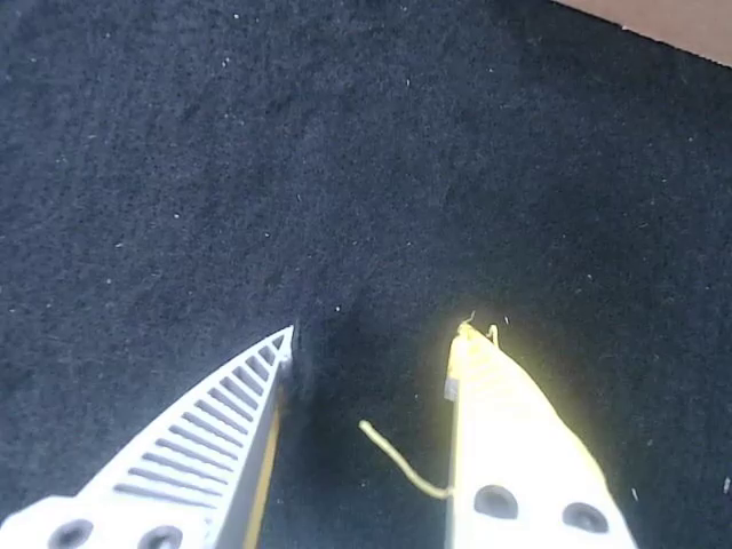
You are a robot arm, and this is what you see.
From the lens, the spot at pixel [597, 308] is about 0.164 m away.
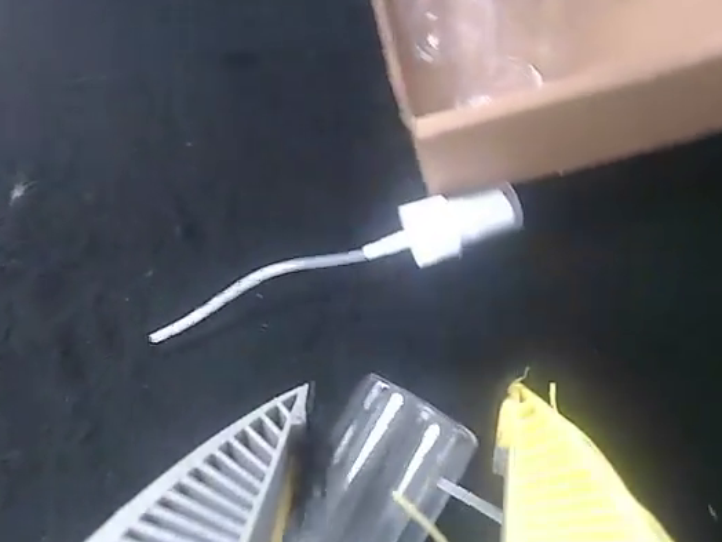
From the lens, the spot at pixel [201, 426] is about 0.254 m away.
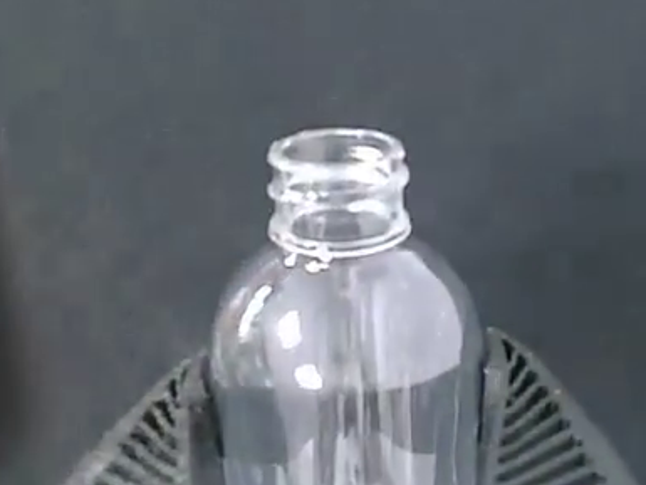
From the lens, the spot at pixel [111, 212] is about 0.287 m away.
